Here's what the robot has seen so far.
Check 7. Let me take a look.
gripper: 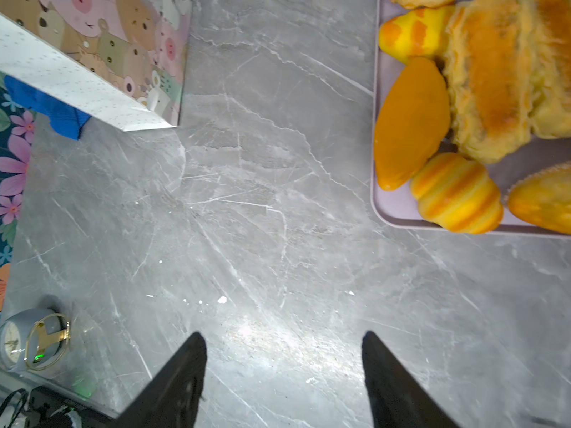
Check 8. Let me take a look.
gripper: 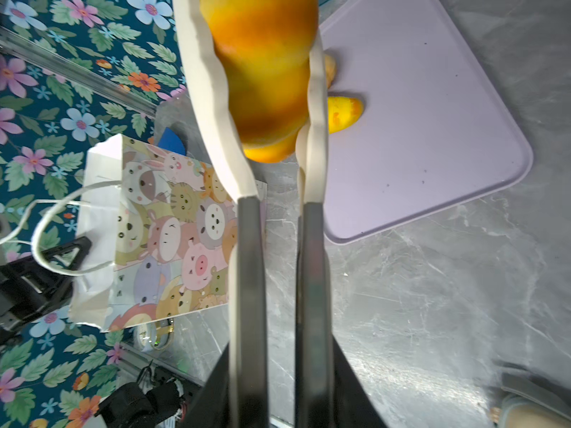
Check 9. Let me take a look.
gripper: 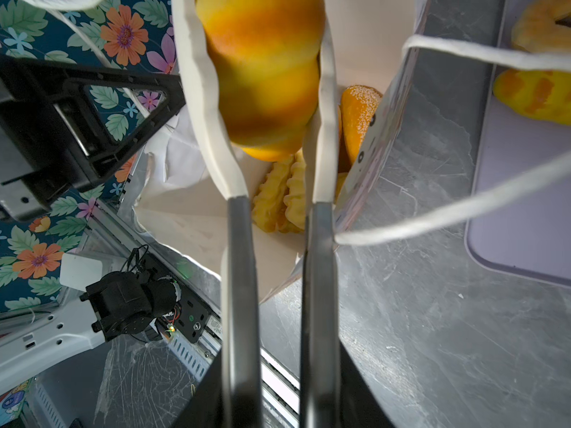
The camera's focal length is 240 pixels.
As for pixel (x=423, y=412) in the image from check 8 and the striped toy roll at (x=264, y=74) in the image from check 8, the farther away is pixel (x=423, y=412) in the image from check 8.
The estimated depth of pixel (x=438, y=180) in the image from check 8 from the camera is 32.6 cm.
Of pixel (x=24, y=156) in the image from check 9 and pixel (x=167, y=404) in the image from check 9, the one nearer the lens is pixel (x=24, y=156) in the image from check 9.
